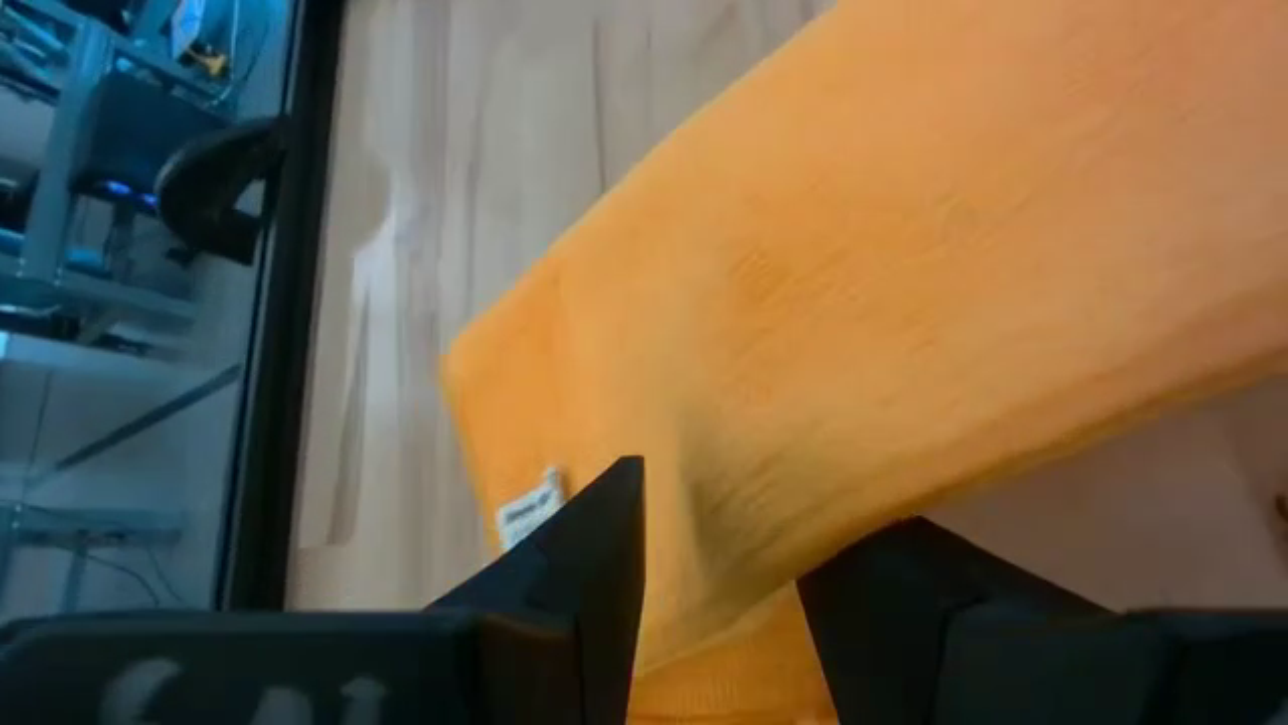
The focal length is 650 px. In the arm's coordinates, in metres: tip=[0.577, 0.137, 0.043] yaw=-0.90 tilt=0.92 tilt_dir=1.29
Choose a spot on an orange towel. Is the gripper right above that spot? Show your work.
Orange towel: pixel (936, 254)
Spot straight below the gripper: (727, 487)
Offset right in the image ≈ 0.040 m
Offset up in the image ≈ 0.034 m
Image right, in the arm's axes = (cos(yaw), sin(yaw)) = (cos(-0.90), sin(-0.90)) = (0.622, -0.783)
Image up, in the arm's axes = (-sin(yaw), cos(yaw)) = (0.783, 0.622)
Move = offset right × image right + offset up × image up = 0.040 × (0.622, -0.783) + 0.034 × (0.783, 0.622) = (0.052, -0.010) m
Target = tip + move = (0.577, 0.137) + (0.052, -0.010) = (0.629, 0.127) m
Distance to move = √(0.052² + (-0.010)²) = 0.053 m
Lined up (within 0.02 m)? 0.053 ≥ 0.02, so no
